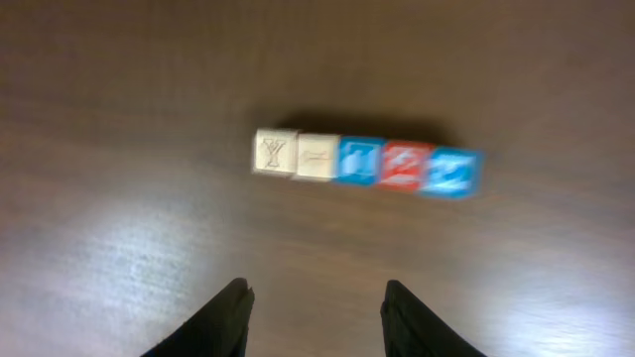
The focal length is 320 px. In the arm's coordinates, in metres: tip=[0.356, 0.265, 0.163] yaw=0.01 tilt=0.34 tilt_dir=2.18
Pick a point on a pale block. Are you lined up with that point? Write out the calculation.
Pale block: at (316, 144)
Spot straight below the gripper: (357, 189)
Offset right in the picture ≈ -0.028 m
Offset up in the picture ≈ 0.038 m
Picture right, in the arm's axes = (cos(yaw), sin(yaw)) = (cos(0.01), sin(0.01)) = (1.000, 0.010)
Picture up, in the arm's axes = (-sin(yaw), cos(yaw)) = (-0.010, 1.000)
Move = offset right × picture right + offset up × picture up = -0.028 × (1.000, 0.010) + 0.038 × (-0.010, 1.000) = (-0.028, 0.038) m
Target = tip + move = (0.356, 0.265) + (-0.028, 0.038) = (0.328, 0.303) m
Distance to move = √((-0.028)² + 0.038²) = 0.047 m
Lined up (within 0.02 m)? 0.047 ≥ 0.02, so no
